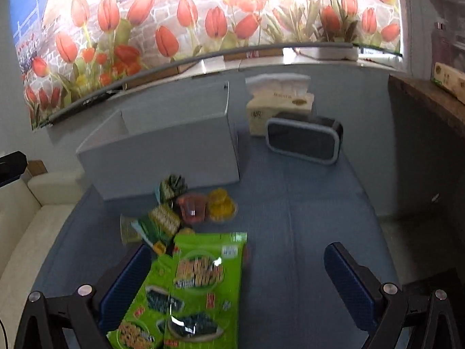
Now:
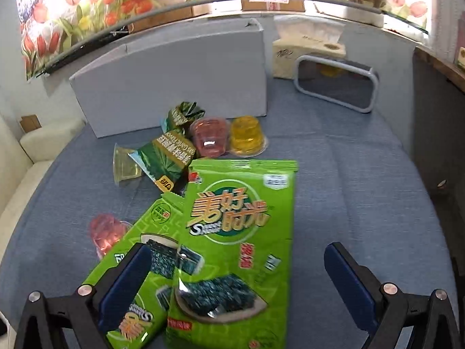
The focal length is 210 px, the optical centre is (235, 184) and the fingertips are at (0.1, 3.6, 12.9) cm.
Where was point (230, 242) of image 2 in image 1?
[200, 293]
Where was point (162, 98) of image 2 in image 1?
[154, 168]
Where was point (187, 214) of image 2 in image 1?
[173, 275]
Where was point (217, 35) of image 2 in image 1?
[193, 121]
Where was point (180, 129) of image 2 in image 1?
[169, 202]
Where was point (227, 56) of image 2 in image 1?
[201, 138]
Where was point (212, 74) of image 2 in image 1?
[191, 153]
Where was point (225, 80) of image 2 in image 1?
[202, 156]
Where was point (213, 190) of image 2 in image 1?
[189, 258]
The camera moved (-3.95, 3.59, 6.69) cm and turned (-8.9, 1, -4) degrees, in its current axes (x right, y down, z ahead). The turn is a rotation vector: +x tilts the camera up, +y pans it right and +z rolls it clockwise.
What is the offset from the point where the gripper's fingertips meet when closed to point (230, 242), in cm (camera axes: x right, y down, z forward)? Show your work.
Same point in image 1: (200, 293)
Lens distortion: too large to triangulate
Estimated depth ≈ 12.3 cm
Right of the camera = (x - centre x) · depth / focal length = (230 - 235) · 12.3 / 210 = -0.3 cm
Down from the camera = (y - centre y) · depth / focal length = (242 - 184) · 12.3 / 210 = 3.4 cm
Offset = (right, down, depth) - fingertips = (-0.3, 3.4, 12.3) - (0.1, 3.6, 12.9) = (-0.4, -0.2, -0.6) cm
If I closed now, would that point be between the fingertips? yes
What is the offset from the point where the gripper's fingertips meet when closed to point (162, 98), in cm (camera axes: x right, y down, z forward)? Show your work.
Same point in image 1: (154, 168)
Lens distortion: too large to triangulate
Estimated depth ≈ 25.3 cm
Right of the camera ≈ -9.8 cm
Down from the camera ≈ -11.5 cm
Offset = (right, down, depth) - fingertips = (-9.8, -11.5, 25.3) - (0.1, 3.6, 12.9) = (-9.9, -15.1, 12.4) cm
If I closed now, would that point be between the fingertips? no
